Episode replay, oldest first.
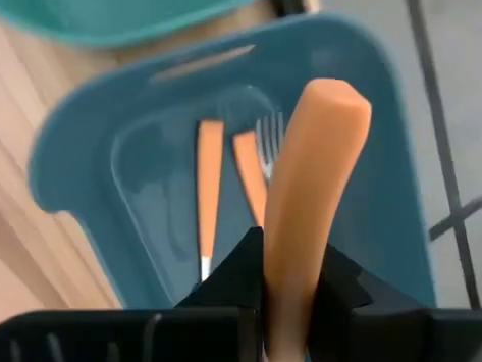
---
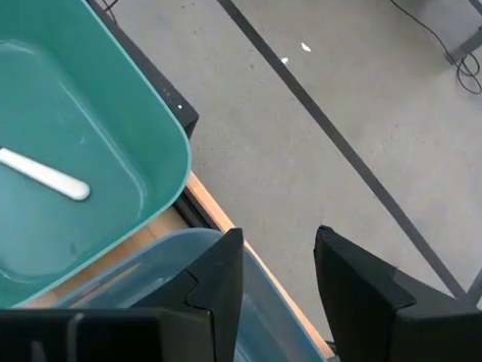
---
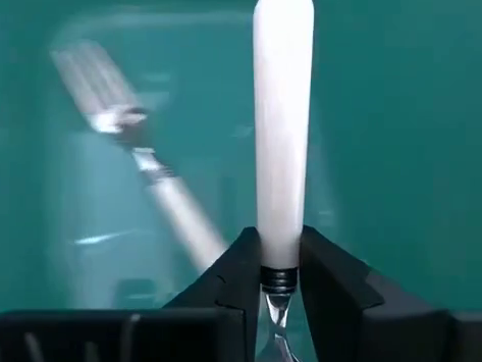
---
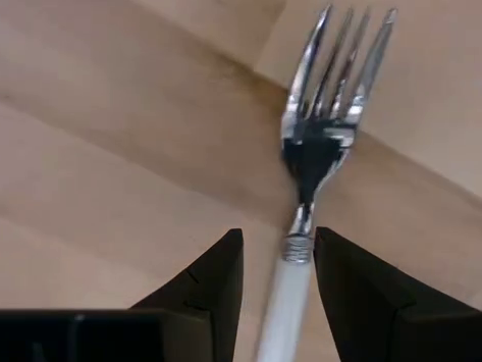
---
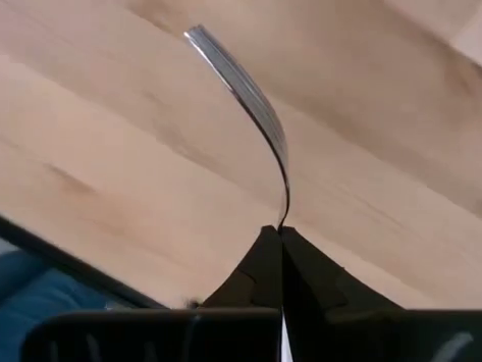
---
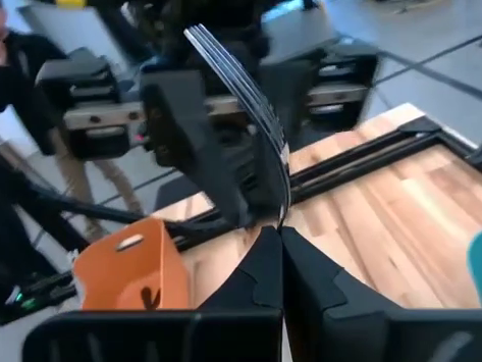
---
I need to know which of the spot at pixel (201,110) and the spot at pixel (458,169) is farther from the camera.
spot at pixel (458,169)
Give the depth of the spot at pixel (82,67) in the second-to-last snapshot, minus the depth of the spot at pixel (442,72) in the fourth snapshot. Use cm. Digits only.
5
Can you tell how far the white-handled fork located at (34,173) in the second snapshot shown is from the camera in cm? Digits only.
31
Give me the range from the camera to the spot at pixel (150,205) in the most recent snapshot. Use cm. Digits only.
263
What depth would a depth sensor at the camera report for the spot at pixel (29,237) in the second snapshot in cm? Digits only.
30
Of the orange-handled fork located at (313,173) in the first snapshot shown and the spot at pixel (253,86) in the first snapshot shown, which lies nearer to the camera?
orange-handled fork located at (313,173) in the first snapshot shown
